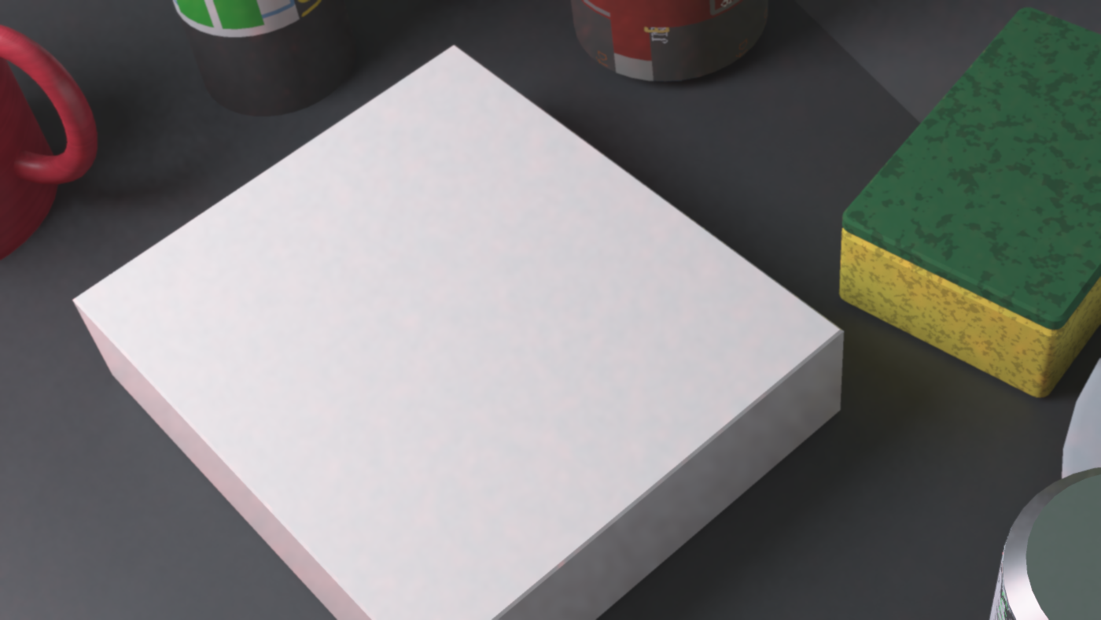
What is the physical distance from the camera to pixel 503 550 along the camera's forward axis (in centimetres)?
44.8

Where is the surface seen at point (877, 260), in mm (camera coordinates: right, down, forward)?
(100, -15, 511)

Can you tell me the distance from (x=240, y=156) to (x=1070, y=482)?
363 mm

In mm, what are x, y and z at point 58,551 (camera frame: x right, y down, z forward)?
(-152, 74, 513)

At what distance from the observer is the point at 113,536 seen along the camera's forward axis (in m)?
0.515

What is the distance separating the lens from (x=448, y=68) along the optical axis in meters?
0.568

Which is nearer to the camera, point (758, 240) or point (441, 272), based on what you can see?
point (441, 272)

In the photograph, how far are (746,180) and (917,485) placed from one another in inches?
5.27

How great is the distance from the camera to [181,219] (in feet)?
1.953

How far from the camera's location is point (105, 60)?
0.653 meters

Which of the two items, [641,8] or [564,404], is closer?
[564,404]

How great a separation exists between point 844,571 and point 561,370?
10.0 centimetres

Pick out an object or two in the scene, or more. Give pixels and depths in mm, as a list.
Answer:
- box [465,359]: 490 mm

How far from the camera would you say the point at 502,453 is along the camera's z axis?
0.468 metres

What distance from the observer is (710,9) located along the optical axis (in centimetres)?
58.0

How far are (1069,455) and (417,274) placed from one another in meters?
0.199

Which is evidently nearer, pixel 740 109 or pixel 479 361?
pixel 479 361

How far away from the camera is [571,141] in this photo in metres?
0.540
